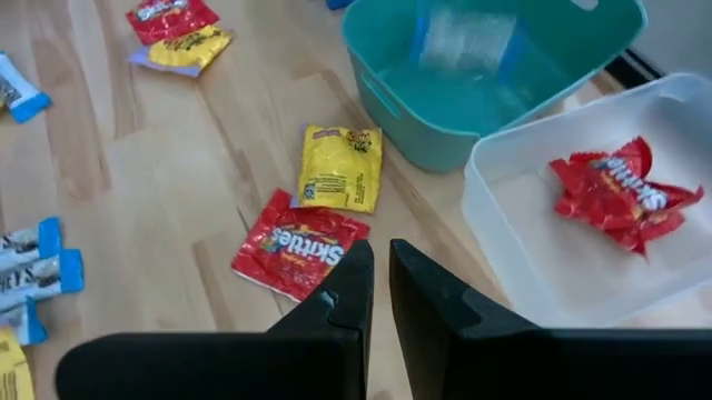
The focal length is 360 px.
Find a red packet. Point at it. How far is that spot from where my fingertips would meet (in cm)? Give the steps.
Where the fingertips would meet: at (388, 260), depth ~ 10.9 cm
Red packet: at (297, 247), depth ~ 26.9 cm
Ahead = object depth - fingertip depth = 26.9 - 10.9 = 16.0 cm
Right of the fingertips ~ -5.2 cm
Down from the fingertips ~ 1.8 cm
Total distance = sqrt(ahead**2 + right**2 + down**2) = sqrt(16.0**2 + (-5.2)**2 + 1.8**2) = 16.9 cm
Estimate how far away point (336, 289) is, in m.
0.073
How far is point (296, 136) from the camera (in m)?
0.318
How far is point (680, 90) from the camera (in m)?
0.257
